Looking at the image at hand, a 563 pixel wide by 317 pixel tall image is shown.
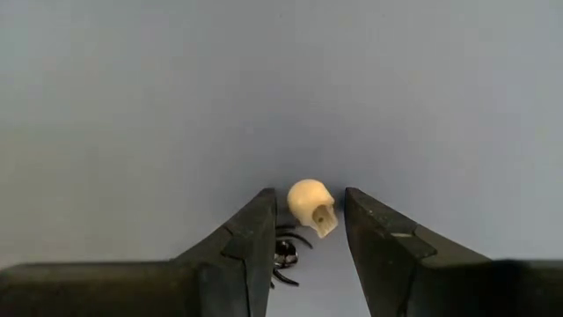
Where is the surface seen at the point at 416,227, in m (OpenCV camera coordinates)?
(0.035, 0.018, 0.072)

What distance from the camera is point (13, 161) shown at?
0.106m

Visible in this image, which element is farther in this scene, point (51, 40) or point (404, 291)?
point (51, 40)

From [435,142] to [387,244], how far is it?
62 millimetres

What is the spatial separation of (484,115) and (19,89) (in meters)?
0.175

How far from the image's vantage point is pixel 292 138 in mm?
110

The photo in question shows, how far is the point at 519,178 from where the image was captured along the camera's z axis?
0.384ft

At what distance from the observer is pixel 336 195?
11.5cm

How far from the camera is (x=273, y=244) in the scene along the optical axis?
3.81 inches

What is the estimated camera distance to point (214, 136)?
10.8 centimetres

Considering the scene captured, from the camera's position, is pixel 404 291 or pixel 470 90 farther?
pixel 470 90

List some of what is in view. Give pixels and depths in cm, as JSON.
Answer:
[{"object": "black spider trinket", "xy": [286, 254], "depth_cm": 11.7}, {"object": "tan skull trinket", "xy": [311, 208], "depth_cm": 10.1}]

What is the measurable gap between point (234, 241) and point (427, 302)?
0.137ft

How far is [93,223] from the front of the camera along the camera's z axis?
11.2 centimetres

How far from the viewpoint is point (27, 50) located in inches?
3.94

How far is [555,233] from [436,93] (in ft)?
0.272

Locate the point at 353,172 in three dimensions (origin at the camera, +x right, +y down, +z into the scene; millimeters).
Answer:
(29, 6, 113)

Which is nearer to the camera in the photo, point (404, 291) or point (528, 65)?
point (404, 291)
